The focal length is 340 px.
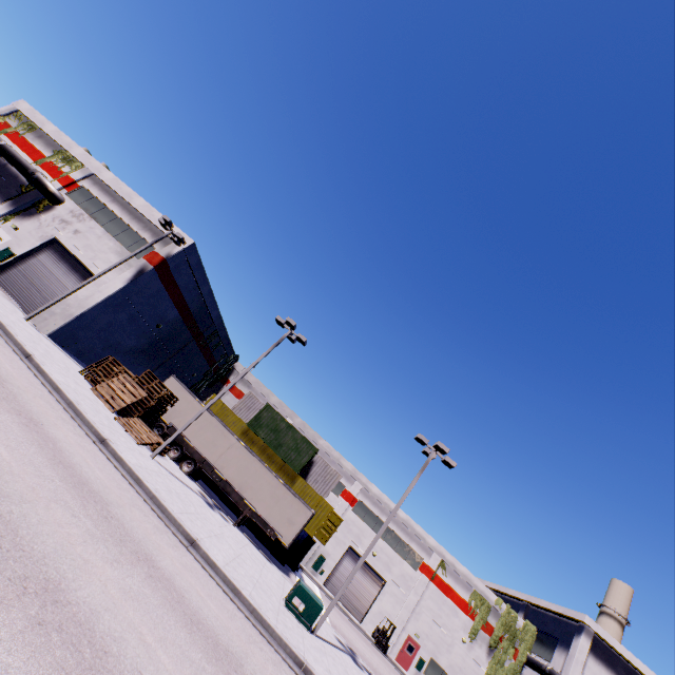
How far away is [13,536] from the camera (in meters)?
5.11

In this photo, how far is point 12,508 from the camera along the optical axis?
5.59 m

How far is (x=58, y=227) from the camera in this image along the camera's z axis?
80.2 ft

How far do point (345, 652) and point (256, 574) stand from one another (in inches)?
262

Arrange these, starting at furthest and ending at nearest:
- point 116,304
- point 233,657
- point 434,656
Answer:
point 434,656
point 116,304
point 233,657

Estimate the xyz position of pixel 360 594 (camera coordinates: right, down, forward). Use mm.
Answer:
(2331, 26395, 34688)

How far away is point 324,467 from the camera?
3172 centimetres

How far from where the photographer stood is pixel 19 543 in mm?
5090

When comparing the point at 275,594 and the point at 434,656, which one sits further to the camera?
the point at 434,656

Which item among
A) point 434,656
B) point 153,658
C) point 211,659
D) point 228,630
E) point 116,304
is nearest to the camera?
point 153,658

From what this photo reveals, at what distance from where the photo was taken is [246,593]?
1107 centimetres

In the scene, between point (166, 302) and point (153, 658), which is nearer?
point (153, 658)

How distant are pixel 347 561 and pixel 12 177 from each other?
45761 millimetres

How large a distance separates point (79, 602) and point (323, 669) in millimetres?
9993

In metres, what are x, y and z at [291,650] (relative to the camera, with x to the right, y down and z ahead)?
(-1.41, 9.60, 10.36)

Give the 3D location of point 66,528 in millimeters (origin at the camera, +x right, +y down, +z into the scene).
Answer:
(-5135, 3634, 6406)

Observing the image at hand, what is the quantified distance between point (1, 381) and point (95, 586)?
7472 millimetres

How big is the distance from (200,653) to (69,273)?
25.1 m

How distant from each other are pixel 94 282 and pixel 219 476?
1542cm

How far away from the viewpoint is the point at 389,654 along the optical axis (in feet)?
107

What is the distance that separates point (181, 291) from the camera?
90.9 ft

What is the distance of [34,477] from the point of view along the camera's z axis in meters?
6.95
